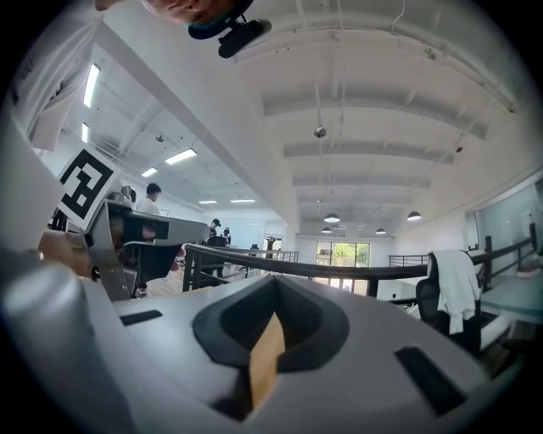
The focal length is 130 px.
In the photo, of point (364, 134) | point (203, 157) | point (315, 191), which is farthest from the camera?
point (315, 191)

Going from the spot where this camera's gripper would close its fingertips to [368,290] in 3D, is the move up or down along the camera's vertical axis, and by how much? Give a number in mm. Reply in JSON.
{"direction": "down", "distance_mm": 429}

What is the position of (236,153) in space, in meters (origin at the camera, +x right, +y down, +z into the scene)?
(-0.513, -0.823, 1.619)

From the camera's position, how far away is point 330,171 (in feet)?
12.908

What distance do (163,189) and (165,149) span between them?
99.80 inches

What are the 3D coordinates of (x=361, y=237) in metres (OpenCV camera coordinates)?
(4.318, 1.169, 5.527)

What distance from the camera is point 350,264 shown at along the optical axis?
18.141 ft

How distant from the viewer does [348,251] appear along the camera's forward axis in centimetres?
566.9

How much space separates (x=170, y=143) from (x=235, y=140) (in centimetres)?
342.7

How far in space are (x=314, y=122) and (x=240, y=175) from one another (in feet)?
6.617

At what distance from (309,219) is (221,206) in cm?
469.7

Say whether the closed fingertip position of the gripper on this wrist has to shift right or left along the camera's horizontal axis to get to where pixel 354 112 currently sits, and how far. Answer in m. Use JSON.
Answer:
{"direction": "right", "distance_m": 1.620}

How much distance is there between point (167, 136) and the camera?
2.865 m

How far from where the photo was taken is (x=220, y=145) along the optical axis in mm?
1337

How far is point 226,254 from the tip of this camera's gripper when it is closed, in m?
0.985

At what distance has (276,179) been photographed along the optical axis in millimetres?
3224

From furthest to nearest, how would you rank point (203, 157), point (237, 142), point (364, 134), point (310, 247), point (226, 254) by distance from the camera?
point (310, 247), point (203, 157), point (364, 134), point (237, 142), point (226, 254)

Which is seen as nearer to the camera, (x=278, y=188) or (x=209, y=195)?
(x=278, y=188)

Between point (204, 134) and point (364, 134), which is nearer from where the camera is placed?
point (204, 134)

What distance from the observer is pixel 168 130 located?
261.6cm

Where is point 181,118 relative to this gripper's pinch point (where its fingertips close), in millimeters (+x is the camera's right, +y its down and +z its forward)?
(-891, -992, 811)

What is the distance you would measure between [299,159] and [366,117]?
7.081 ft

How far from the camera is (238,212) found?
6.142 meters

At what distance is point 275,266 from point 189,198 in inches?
282.20

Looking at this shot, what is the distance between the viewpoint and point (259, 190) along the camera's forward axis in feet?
8.366

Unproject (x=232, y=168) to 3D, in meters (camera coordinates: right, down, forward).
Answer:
(-0.612, -0.685, 1.805)

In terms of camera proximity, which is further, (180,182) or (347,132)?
(180,182)
